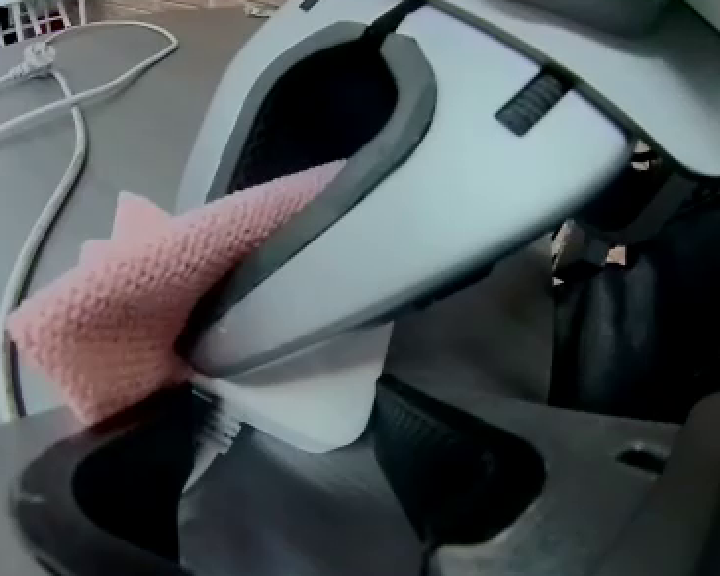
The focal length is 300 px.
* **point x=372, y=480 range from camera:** 11cm
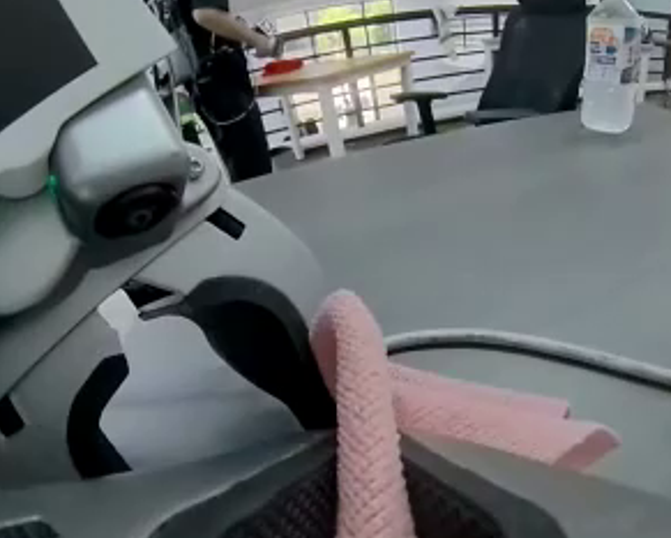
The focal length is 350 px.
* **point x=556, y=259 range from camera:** 21cm
